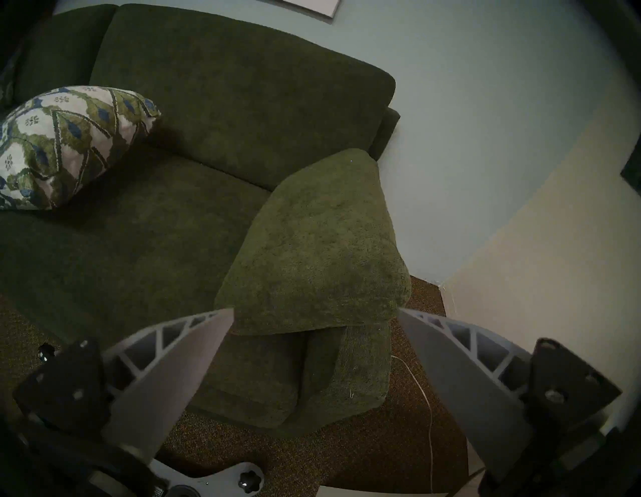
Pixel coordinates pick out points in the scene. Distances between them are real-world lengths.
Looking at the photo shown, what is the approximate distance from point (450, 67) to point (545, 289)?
970 mm

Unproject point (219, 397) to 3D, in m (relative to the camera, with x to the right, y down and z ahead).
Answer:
(-0.161, 0.252, 0.377)

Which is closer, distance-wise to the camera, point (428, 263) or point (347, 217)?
point (347, 217)

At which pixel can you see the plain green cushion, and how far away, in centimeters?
[319, 242], 34.0 centimeters

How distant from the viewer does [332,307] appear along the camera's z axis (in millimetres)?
310

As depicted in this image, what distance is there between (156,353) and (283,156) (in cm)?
68.9

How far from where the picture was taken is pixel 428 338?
8.9cm

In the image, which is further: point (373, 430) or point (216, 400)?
point (373, 430)

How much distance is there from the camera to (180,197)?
0.583 meters

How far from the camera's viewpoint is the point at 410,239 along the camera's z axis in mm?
1379

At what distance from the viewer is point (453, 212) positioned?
122.1 cm

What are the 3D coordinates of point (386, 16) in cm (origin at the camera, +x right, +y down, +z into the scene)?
(25.7, -84.4, 74.4)

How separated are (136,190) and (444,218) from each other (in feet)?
4.350

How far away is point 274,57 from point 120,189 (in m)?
0.529

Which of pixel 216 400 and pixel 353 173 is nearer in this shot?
pixel 216 400

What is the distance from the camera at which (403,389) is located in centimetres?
100.8

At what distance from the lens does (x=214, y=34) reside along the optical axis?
0.590 meters

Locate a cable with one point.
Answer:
(431, 415)

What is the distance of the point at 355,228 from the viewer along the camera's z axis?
341 millimetres
